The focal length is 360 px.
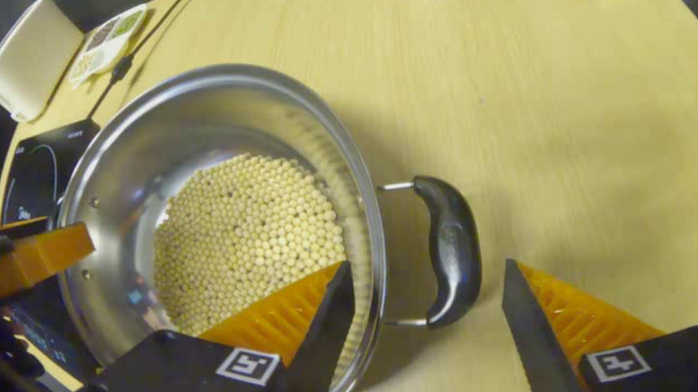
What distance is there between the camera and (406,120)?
0.865 feet

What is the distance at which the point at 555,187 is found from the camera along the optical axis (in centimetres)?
21.5

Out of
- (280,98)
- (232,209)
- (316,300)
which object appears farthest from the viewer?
(232,209)

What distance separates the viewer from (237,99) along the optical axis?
9.09 inches

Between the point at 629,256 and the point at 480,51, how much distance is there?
22.7cm

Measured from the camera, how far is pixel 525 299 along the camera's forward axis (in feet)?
0.385

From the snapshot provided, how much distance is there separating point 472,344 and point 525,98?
0.211m

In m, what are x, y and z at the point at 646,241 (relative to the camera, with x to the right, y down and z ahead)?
(0.198, 0.049, 0.181)

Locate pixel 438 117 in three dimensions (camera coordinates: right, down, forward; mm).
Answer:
(67, -67, 257)

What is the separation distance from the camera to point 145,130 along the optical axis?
25.6 centimetres

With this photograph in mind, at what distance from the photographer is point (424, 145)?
0.829ft

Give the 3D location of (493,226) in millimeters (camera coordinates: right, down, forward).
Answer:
(94, 26, 221)

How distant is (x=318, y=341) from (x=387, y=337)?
0.415 feet

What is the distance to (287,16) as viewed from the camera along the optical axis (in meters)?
0.349

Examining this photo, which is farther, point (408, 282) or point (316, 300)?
point (408, 282)

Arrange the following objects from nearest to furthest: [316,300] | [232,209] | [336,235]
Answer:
[316,300]
[336,235]
[232,209]

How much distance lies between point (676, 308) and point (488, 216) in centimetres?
16.6

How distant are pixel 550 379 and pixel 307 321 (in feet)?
0.256

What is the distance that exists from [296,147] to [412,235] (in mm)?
107

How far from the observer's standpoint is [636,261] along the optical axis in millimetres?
180

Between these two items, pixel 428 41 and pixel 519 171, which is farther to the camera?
pixel 428 41

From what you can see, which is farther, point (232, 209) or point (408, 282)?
point (232, 209)

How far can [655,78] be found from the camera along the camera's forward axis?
0.681ft
